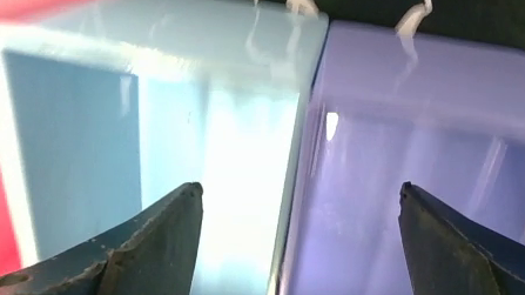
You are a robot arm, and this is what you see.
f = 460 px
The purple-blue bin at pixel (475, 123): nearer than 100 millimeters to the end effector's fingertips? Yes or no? Yes
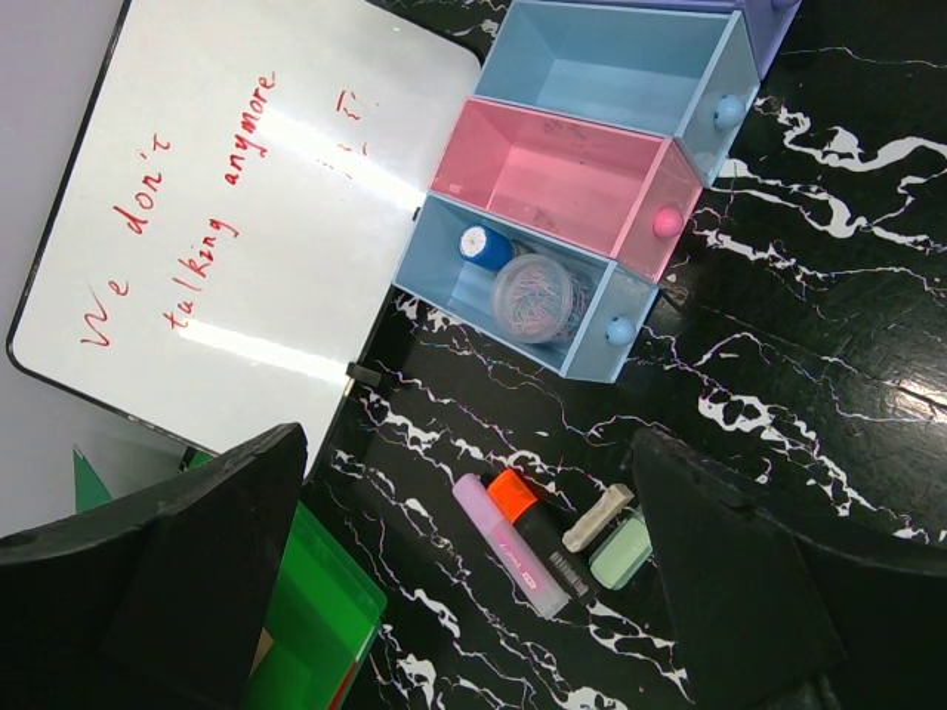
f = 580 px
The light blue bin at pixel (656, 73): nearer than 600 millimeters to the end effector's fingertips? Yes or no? Yes
